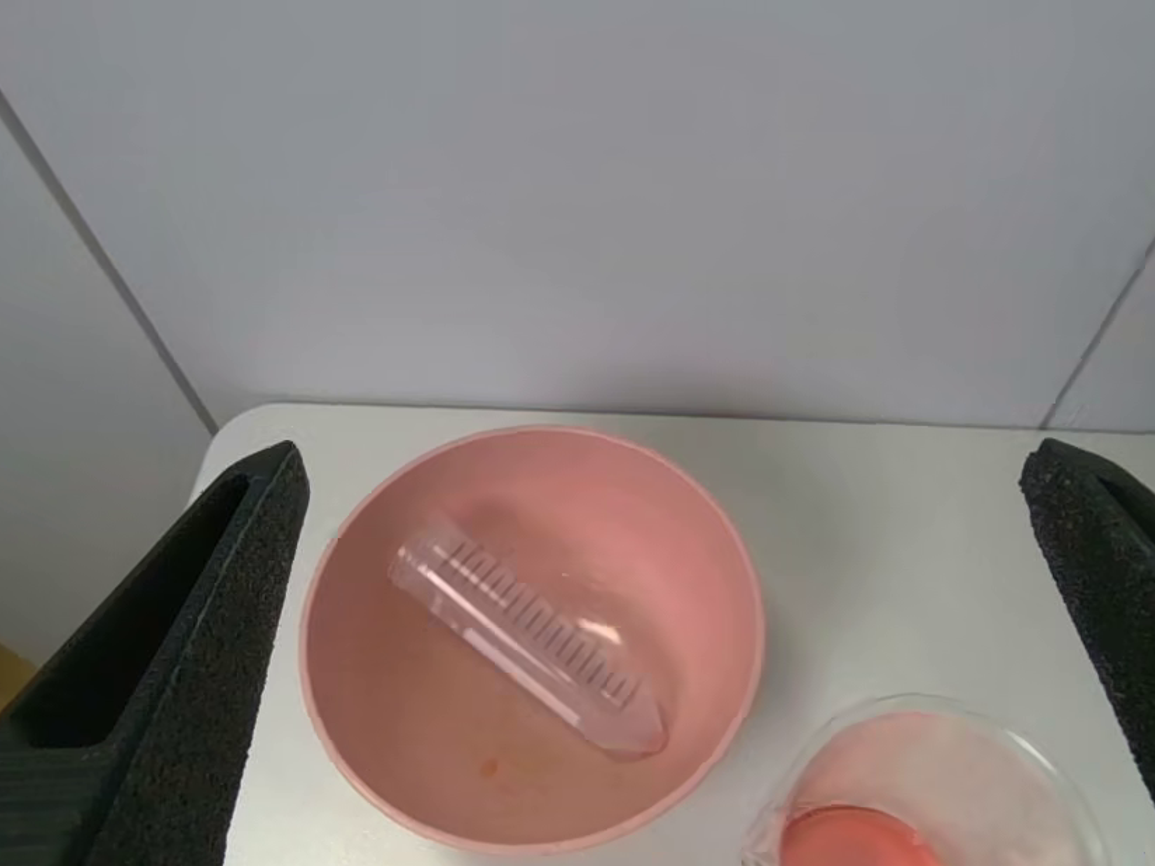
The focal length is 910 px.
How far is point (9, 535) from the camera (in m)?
0.603
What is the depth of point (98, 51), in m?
0.284
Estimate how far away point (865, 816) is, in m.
0.325
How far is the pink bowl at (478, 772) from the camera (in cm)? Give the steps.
Physical size ~ 14.9 cm
Opposite edges: (303, 640), (763, 640)
Size in pixels = 763 - 303 = 460 px
Distance from the camera = focal length * physical size / size in pixels = 910 * 14.9 / 460 = 29.5 cm
